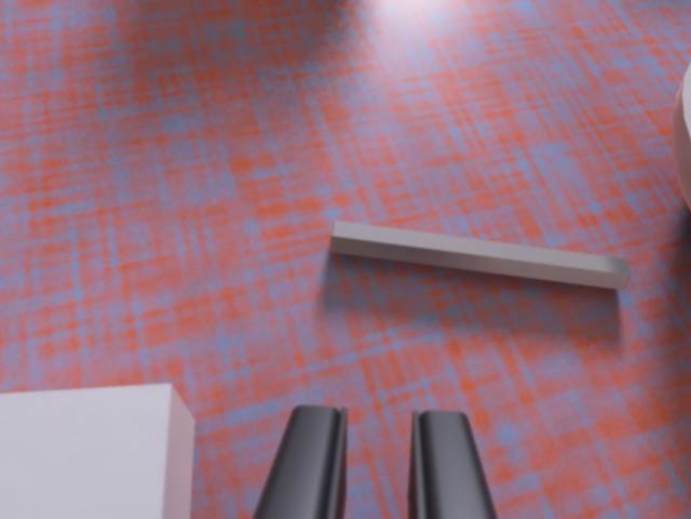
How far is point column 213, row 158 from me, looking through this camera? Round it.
6in
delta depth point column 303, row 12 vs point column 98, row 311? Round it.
2in
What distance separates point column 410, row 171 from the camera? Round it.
6in
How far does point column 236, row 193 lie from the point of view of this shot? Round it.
5in
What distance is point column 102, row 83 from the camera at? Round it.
6in
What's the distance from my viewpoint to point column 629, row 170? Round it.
6in
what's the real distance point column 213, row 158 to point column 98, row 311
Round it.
2in
